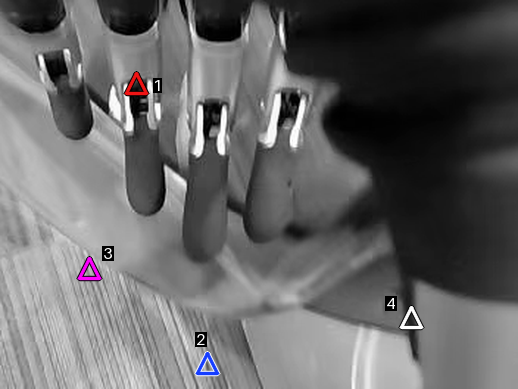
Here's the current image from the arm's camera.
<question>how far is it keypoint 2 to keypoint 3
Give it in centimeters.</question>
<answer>20.6</answer>
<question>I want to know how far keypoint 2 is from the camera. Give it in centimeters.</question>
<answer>62.1</answer>
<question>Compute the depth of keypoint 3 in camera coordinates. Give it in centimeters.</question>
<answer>57.7</answer>
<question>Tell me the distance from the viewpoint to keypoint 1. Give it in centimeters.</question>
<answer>12.6</answer>
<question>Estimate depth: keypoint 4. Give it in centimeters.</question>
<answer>7.6</answer>
